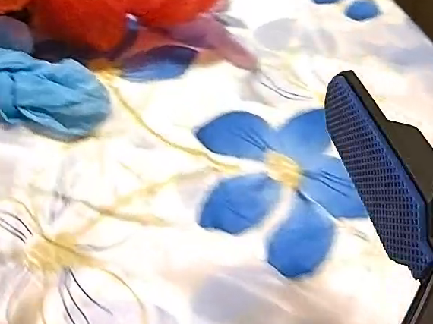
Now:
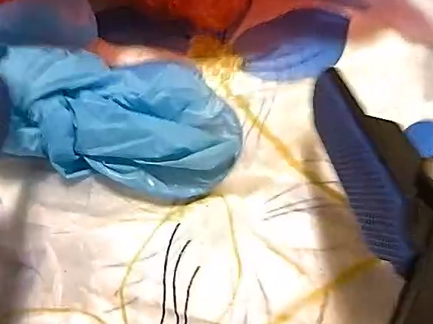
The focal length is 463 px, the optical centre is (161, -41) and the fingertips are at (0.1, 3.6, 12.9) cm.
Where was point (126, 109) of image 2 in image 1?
[43, 79]
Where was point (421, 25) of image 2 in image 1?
[246, 58]
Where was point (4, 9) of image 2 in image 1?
out of view
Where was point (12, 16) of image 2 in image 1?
out of view
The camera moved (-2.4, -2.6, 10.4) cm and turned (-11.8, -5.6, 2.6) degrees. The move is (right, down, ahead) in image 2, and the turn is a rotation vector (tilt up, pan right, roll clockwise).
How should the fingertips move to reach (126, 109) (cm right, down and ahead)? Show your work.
Same point in image 1: (43, 79)
Lens distortion: small
Corrected for the turn = (43, 79) rotated by (11.8, 5.6, -2.6) degrees = (96, -16)
Parallax in y = -16 − 109 = -125 px
Pixels from centre = -16 − (-41) = 25 px
Depth = (focal length × move down − pixels from centre × move ahead) / parallax = (463 × (-2.6) − 25 × 10.4) / (-125) = (-1203.8 − 260) / (-125) = -1463.8 / (-125) = 11.7 cm
Right of the camera ≈ -0.9 cm
Down from the camera ≈ 4.0 cm
From the fingertips = (right, down, depth) − fingertips = (-0.9, 4.0, 11.7) − (0.1, 3.6, 12.9) = (-1.0, 0.4, -1.2) cm
Between the fingers? yes
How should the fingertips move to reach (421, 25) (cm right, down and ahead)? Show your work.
Same point in image 1: (246, 58)
Lens distortion: too large to triangulate
Depth ≈ 16.6 cm
Right of the camera ≈ 10.6 cm
Down from the camera ≈ 2.7 cm
From the fingertips = (right, down, depth) − fingertips = (10.6, 2.7, 16.6) − (0.1, 3.6, 12.9) = (10.5, -0.9, 3.7) cm
Between the fingers? no
